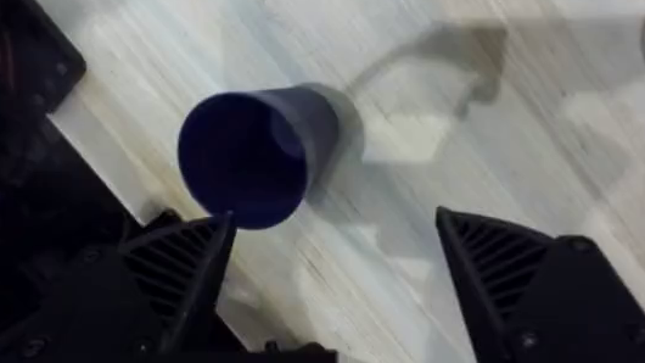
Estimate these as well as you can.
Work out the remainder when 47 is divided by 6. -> The remainder is 5.
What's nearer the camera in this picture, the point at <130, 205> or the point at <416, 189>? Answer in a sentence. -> Pretty sure it's the point at <416, 189>.
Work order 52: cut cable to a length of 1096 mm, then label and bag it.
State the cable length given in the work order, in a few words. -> 1096 mm
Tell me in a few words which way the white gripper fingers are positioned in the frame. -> The fingers are black, at the bottom.
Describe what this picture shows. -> A dark blue cup lies on its side on a pale, wood-grained surface, with the black fingers of a gripper reaching in from the bottom edge.
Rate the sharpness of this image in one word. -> Blurry
